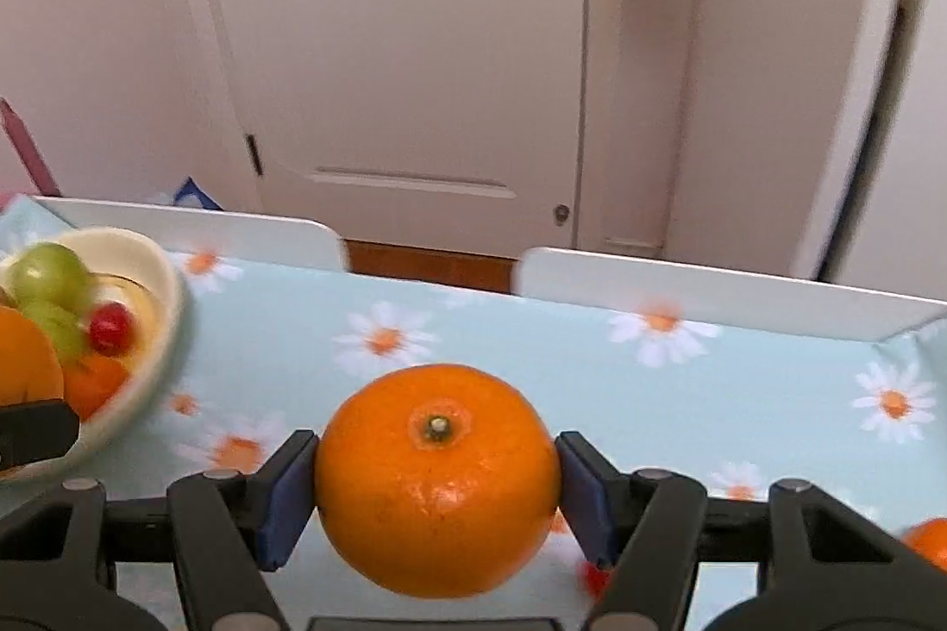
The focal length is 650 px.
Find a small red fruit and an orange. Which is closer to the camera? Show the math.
Small red fruit: at (109, 327), depth ~ 33.6 cm
Orange: at (435, 471), depth ~ 11.9 cm
Comparison: 11.9 < 33.6
Answer: orange
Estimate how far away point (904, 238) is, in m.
0.336
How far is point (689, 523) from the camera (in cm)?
7.9
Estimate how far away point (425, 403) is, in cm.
12.9
